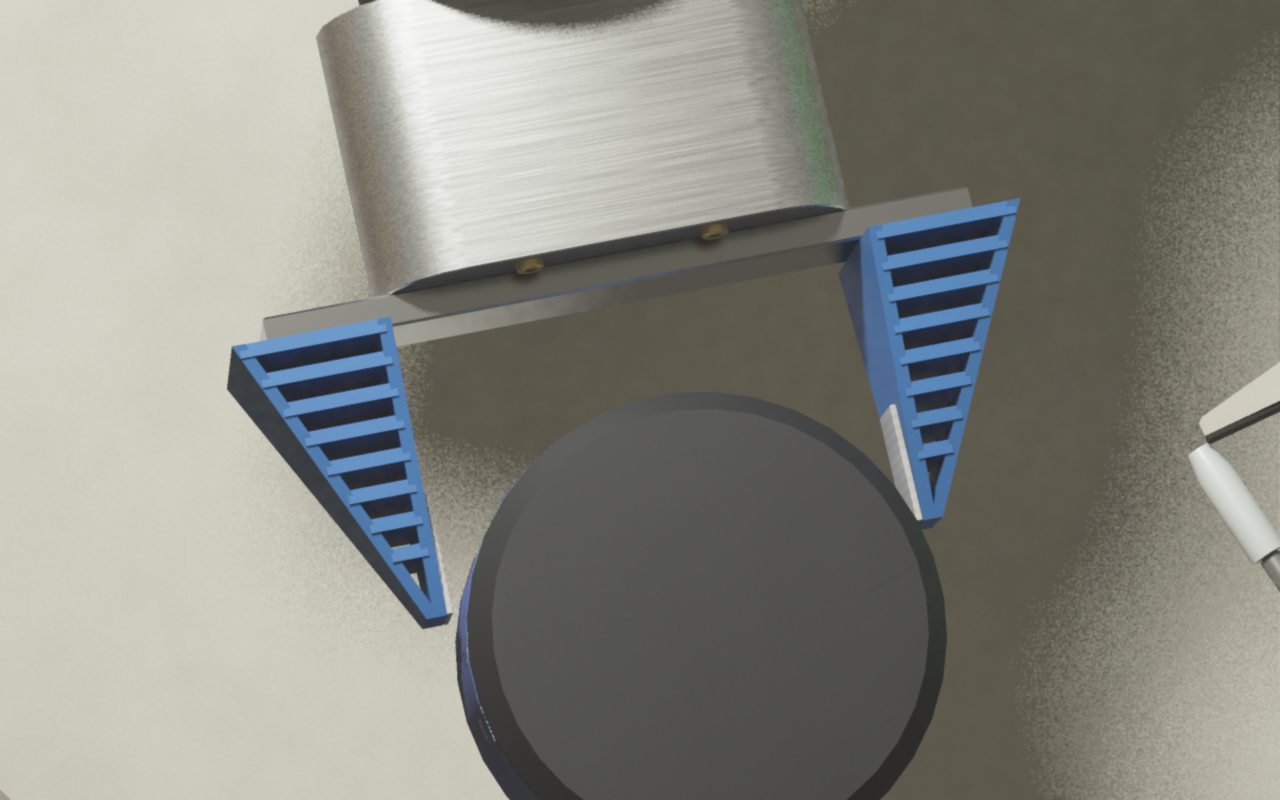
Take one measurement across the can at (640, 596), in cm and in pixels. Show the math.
True size ~ 8.5 cm
Opposite edges: (462, 596), (943, 596)
Size in the image = 943 - 462 = 481 px
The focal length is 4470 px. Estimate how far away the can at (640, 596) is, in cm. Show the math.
Depth = focal length * true size / size in the image = 4470 * 8.5 / 481 = 79.0 cm
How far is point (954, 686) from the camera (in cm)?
108.1
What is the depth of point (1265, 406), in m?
1.000
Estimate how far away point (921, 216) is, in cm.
81.0
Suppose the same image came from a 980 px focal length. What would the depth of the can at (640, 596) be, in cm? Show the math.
Depth = focal length * true size / size in the image = 980 * 8.5 / 481 = 17.3 cm
